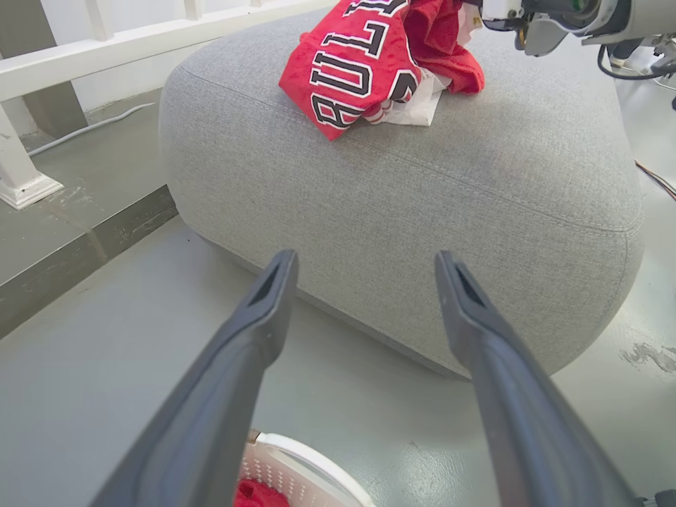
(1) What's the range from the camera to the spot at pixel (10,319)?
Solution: 0.460 m
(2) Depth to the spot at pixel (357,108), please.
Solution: 0.262 m
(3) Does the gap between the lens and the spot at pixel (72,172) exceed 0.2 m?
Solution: Yes
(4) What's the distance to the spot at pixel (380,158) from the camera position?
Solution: 0.300 m
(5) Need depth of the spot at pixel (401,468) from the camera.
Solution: 0.413 m
